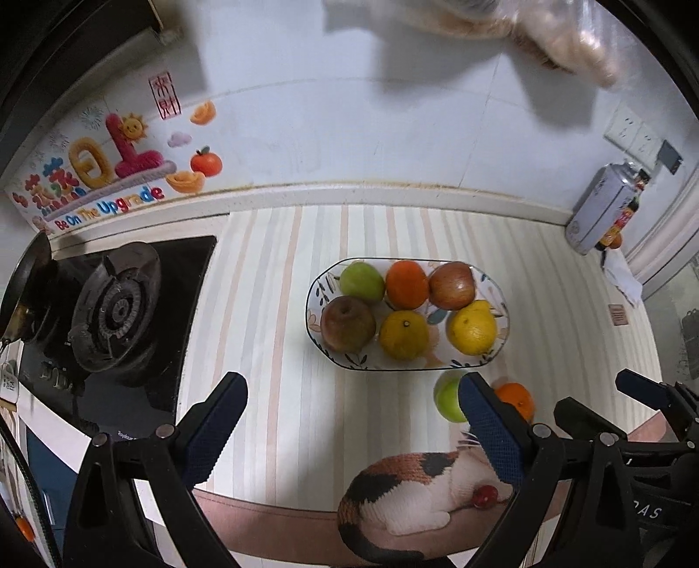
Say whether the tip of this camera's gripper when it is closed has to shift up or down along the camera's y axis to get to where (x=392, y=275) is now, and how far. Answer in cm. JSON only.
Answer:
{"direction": "up", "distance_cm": 6.1}

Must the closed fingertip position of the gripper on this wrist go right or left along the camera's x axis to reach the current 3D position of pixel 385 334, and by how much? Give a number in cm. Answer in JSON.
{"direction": "right", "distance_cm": 3.9}

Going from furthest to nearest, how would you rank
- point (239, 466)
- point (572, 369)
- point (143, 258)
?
point (143, 258) → point (572, 369) → point (239, 466)

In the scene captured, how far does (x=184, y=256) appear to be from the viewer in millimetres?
410

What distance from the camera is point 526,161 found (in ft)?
1.16

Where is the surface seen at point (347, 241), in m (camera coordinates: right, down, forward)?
(-0.008, -0.088, 0.422)

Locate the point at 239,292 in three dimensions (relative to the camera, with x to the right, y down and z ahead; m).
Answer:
(-0.169, -0.006, 0.378)

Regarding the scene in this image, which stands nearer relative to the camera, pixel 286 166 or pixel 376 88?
pixel 376 88

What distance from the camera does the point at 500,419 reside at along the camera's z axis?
73 millimetres

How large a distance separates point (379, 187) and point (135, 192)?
49.8 centimetres

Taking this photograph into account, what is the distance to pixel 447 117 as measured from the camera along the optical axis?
0.31 metres

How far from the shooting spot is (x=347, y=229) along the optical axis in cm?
43.6

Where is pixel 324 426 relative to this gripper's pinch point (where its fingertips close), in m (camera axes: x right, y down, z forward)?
(-0.032, 0.120, 0.164)

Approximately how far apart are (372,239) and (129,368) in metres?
0.46

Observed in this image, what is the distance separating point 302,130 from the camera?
0.34 metres

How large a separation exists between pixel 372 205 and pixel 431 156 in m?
0.14

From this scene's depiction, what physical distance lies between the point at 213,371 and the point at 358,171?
380mm

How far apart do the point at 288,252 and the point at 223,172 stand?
19.2 cm

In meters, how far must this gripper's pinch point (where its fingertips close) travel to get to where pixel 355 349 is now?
0.17

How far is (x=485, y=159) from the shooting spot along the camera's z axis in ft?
1.21

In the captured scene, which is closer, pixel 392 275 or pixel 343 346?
pixel 343 346

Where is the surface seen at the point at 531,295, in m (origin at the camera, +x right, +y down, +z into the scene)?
(0.304, -0.002, 0.379)

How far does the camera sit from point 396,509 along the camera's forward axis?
0.24m

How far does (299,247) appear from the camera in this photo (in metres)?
0.42

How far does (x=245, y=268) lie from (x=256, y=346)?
133 millimetres

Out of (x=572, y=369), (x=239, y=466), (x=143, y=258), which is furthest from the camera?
(x=143, y=258)

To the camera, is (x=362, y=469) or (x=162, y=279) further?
(x=162, y=279)
